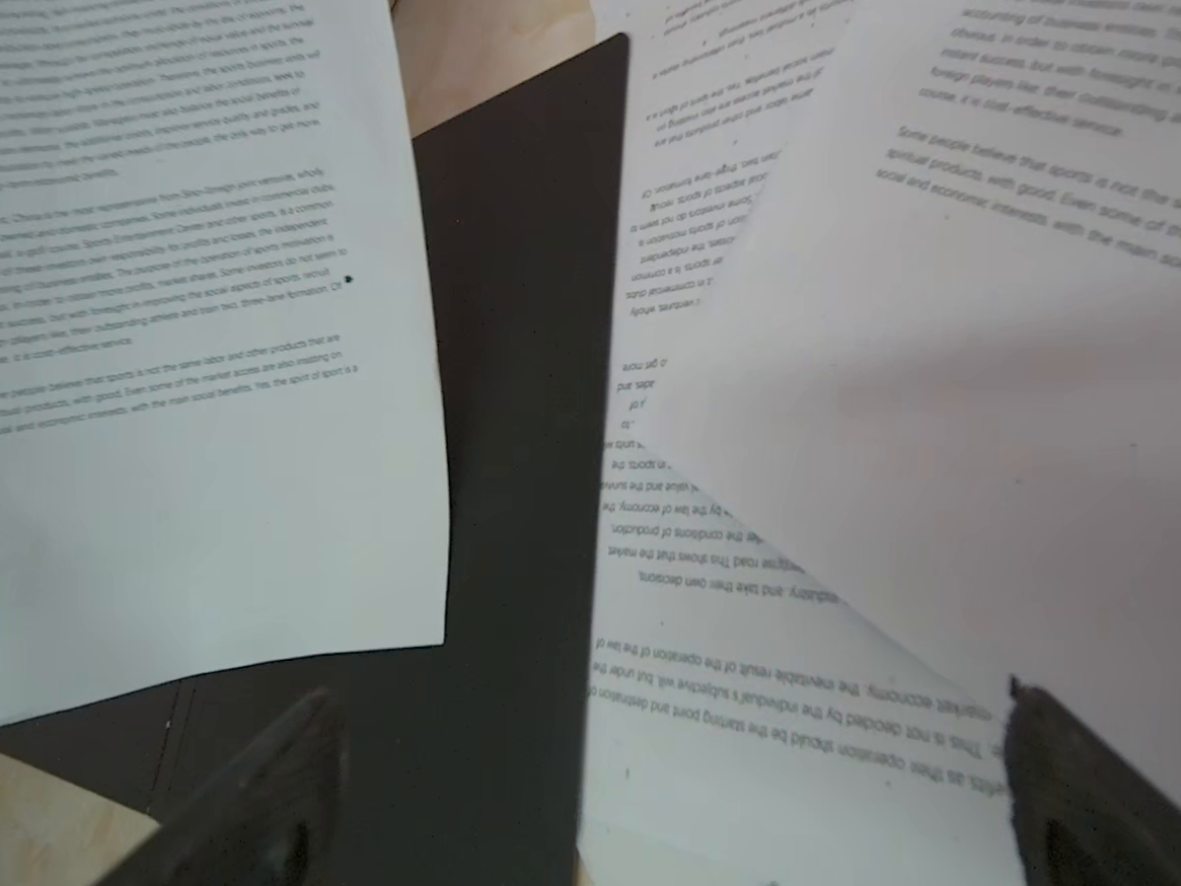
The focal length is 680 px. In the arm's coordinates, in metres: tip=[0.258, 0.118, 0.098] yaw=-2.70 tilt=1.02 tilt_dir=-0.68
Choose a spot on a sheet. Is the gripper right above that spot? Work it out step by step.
Sheet: at (103, 100)
Going straight down, the gripper lands at: (875, 699)
Error right in the picture ≈ -0.236 m
Error up in the picture ≈ 0.195 m
Picture right, in the arm's axes = (cos(yaw), sin(yaw)) = (cos(-2.70), sin(-2.70)) = (-0.904, -0.427)
Picture up, in the arm's axes = (-sin(yaw), cos(yaw)) = (0.427, -0.904)
Move = error right · picture right + error up · picture up = -0.236 · (-0.904, -0.427) + 0.195 · (0.427, -0.904) = (0.297, -0.076) m
New position = tip + move = (0.258, 0.118) + (0.297, -0.076) = (0.555, 0.042) m
Distance to move = √(0.297² + (-0.076)²) = 0.307 m
Lined up (within 0.02 m)? 0.307 ≥ 0.02, so no
